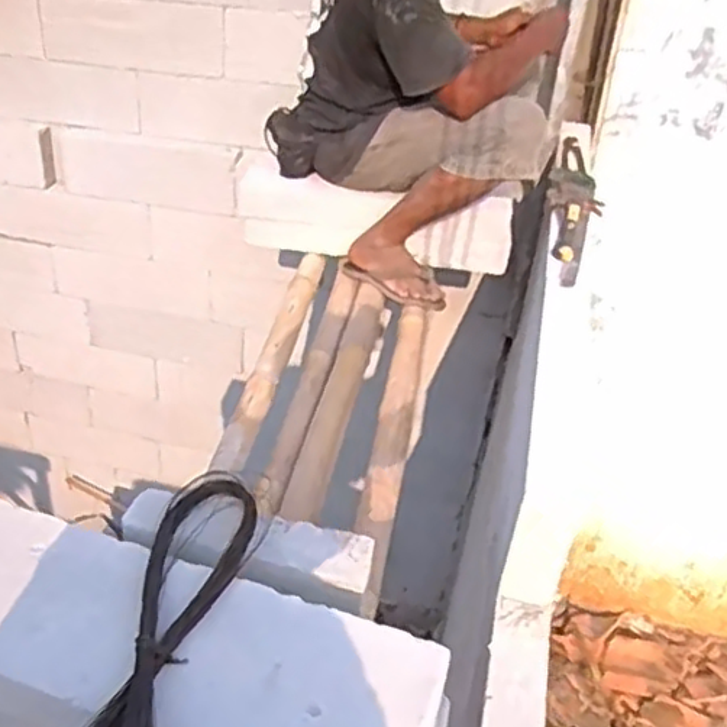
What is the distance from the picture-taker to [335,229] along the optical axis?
7.302ft

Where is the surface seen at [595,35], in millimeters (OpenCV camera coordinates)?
(593, -857, 2385)

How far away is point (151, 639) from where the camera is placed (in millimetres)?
788

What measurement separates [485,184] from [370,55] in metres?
0.349

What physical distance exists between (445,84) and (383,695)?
51.70 inches

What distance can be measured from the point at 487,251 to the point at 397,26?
629 millimetres

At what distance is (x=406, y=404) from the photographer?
159.8cm

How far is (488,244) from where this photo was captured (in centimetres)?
209.9

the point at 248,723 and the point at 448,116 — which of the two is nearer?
the point at 248,723

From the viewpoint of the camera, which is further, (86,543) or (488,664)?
(488,664)

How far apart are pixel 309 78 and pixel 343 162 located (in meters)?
0.194

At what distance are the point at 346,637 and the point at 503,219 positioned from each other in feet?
4.656

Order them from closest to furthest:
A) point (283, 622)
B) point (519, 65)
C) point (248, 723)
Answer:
point (248, 723)
point (283, 622)
point (519, 65)

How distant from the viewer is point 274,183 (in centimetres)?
221.1

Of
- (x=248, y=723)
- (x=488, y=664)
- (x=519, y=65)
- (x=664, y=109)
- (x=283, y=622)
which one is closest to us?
(x=248, y=723)

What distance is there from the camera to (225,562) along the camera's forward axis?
88.7 cm

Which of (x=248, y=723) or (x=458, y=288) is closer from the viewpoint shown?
(x=248, y=723)

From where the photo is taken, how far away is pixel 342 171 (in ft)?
6.329

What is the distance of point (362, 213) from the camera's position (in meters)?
2.220

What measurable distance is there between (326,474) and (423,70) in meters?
0.845

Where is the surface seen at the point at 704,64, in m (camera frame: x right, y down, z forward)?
(0.952, -0.846, 2.632)

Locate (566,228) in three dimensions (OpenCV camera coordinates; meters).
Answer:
(0.405, -0.272, 1.821)

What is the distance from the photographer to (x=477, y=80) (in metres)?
1.698
